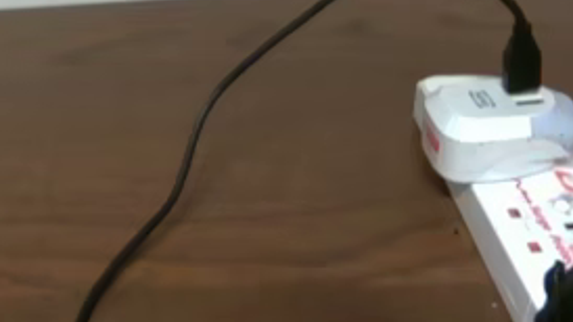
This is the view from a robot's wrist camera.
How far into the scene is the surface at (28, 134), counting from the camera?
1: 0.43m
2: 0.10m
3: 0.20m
1
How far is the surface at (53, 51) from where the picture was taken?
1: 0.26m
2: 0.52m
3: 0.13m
2
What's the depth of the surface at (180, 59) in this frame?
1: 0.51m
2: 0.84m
1
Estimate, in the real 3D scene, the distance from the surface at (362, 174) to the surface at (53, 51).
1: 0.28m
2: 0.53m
1
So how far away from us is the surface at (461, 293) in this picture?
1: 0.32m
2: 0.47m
1
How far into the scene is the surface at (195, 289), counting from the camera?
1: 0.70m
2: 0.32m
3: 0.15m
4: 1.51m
2
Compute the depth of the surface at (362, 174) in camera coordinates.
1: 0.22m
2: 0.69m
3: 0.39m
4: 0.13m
3
